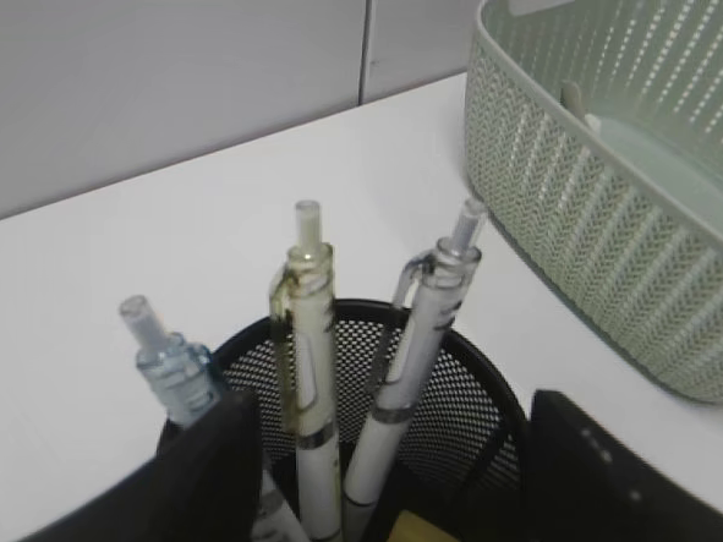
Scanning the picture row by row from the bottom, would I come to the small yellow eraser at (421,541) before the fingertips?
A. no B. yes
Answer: B.
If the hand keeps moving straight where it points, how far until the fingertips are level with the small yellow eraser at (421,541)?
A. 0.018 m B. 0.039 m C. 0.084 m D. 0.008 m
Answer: B.
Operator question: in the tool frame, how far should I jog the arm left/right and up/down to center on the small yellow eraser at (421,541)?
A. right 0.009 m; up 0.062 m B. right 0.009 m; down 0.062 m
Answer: B.
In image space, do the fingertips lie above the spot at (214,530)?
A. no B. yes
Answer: B.
